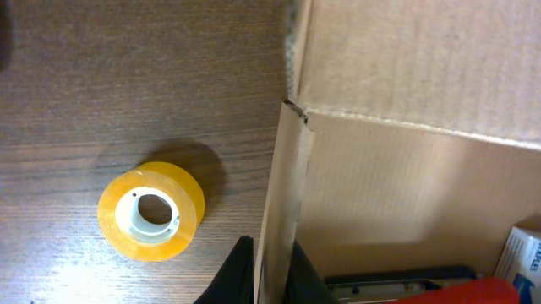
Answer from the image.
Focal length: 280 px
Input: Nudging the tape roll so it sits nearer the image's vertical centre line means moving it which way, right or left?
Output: right
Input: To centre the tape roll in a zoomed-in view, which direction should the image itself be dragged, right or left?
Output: right
